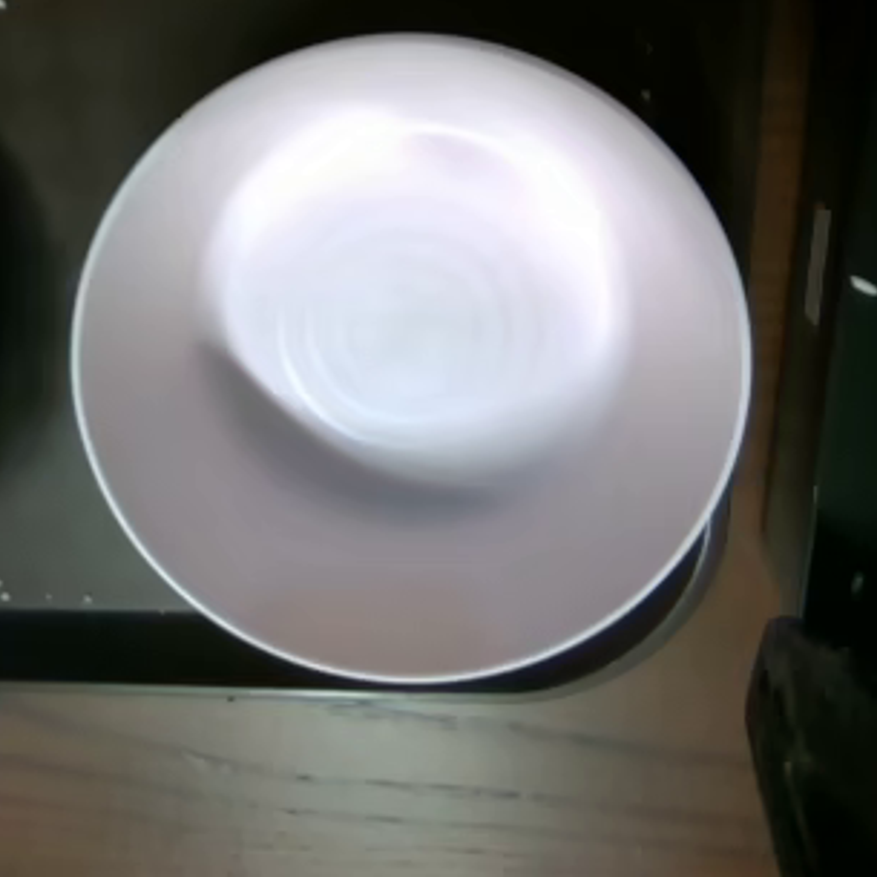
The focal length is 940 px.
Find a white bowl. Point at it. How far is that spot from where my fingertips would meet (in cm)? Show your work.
Where the fingertips would meet: at (355, 698), depth ≈ 9.5 cm
White bowl: at (412, 320), depth ≈ 20.7 cm
Ahead = object depth − fingertip depth = 20.7 − 9.5 = 11.2 cm
Right of the fingertips ≈ 1.2 cm
Down from the fingertips ≈ -4.3 cm
Straight-line distance = √(ahead² + right² + down²) = √(11.2² + 1.2² + (-4.3)²) = 12.1 cm
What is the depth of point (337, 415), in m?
0.215
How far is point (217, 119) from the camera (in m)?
0.158
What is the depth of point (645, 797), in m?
0.243
